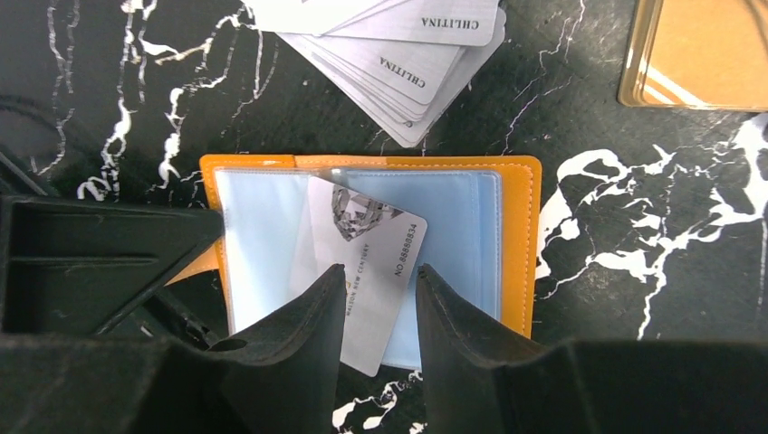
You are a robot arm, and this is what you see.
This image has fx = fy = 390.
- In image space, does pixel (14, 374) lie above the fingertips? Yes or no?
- No.
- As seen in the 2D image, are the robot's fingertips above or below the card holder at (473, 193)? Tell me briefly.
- In the 2D image, the robot's fingertips are below the card holder at (473, 193).
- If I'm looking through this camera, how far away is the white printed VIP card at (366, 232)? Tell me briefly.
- Looks like 16.7cm.
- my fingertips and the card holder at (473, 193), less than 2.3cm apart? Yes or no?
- No.
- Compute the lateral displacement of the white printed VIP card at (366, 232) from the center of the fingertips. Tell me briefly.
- Approximately 0.6cm to the left.
